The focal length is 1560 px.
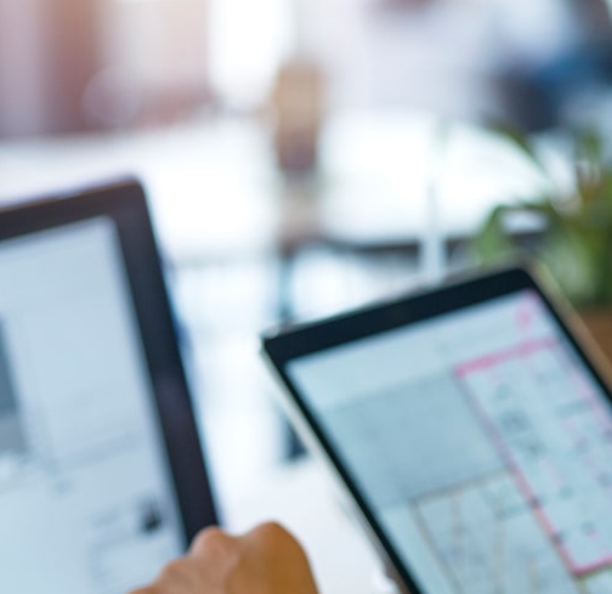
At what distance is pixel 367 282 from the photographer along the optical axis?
451cm

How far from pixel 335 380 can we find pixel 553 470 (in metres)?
0.17

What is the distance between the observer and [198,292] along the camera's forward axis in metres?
4.95

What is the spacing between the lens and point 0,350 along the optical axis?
1.00 metres

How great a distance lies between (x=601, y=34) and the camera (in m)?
6.10

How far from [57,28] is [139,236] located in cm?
477

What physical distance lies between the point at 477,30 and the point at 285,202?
442 centimetres

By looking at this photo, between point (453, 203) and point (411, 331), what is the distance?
5.17ft

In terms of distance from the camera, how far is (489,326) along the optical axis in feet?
3.70

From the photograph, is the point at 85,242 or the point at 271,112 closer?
the point at 85,242

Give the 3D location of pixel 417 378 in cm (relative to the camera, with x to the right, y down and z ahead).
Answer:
(8, 6, 108)

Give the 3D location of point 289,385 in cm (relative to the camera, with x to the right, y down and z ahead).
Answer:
(-1, 6, 103)

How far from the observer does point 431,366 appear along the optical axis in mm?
1090

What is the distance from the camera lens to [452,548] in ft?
3.31

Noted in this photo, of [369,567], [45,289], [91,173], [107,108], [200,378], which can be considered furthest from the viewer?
[107,108]

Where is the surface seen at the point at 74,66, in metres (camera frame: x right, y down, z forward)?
(-0.84, -0.85, 5.78)

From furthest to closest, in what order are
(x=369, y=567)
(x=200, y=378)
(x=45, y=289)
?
(x=200, y=378) > (x=369, y=567) > (x=45, y=289)

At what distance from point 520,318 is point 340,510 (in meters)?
0.31

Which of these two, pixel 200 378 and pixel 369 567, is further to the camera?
pixel 200 378

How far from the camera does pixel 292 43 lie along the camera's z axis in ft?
22.1

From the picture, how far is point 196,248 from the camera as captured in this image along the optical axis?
8.24ft

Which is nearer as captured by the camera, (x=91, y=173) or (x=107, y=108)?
(x=91, y=173)

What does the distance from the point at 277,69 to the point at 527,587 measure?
6.83 feet
